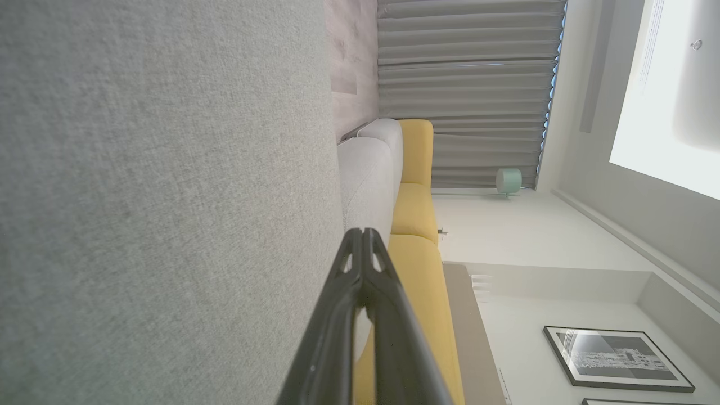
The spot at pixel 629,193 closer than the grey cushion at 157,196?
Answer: No.
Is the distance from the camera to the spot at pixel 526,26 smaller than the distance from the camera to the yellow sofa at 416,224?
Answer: No.
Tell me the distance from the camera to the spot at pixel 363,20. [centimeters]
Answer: 234cm.
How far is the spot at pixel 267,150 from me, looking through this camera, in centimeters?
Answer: 19cm.
